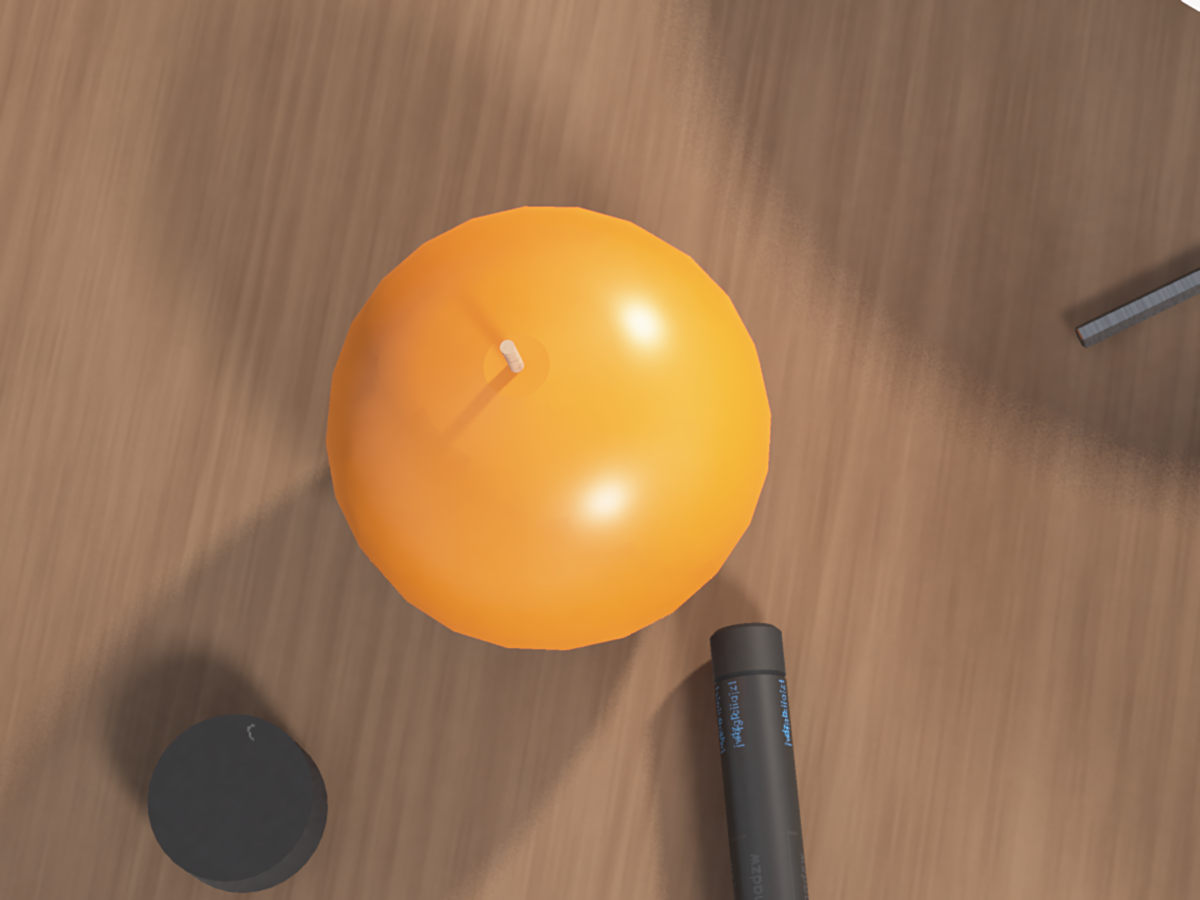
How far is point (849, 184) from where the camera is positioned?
657 millimetres

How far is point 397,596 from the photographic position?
64.6 cm

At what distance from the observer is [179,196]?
2.217ft

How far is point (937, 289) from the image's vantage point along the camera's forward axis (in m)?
0.649

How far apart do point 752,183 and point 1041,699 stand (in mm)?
118

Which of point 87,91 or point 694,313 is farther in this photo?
point 87,91

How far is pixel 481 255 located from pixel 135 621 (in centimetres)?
11.5

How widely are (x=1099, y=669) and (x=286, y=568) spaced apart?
15.7 cm

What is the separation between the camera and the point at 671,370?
0.580 metres

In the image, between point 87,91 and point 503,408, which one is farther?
point 87,91

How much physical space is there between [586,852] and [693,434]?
9.2cm

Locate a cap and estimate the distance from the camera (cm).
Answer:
(237, 803), 62.4 cm

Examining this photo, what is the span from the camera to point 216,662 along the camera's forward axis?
25.45 inches

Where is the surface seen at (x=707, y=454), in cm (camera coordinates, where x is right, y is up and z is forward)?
(1.9, -0.1, 58.3)

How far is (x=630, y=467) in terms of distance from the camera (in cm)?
57.5

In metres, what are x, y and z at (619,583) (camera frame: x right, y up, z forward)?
(0.003, -0.023, 0.585)

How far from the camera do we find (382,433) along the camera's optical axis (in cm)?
58.4

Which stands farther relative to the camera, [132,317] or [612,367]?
[132,317]
